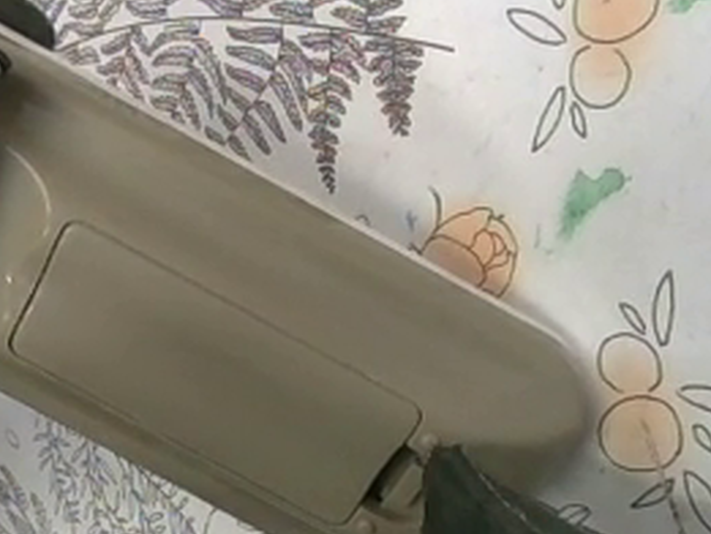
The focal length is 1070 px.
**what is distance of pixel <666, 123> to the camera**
It's 15.7 cm away.

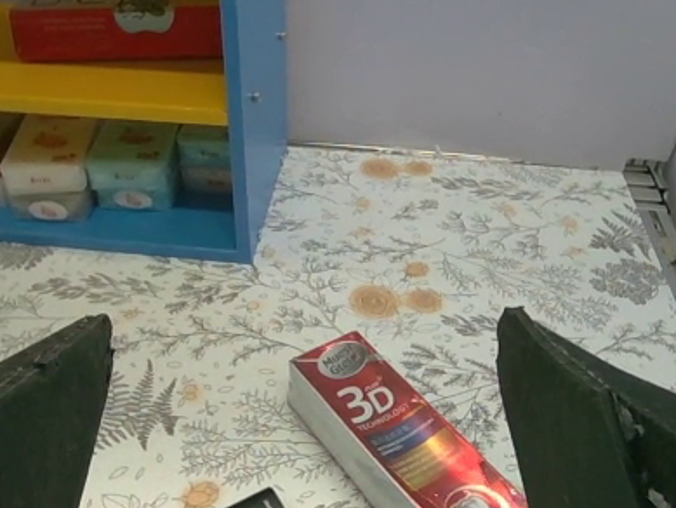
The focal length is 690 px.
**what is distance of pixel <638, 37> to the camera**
It's 66.4 cm away.

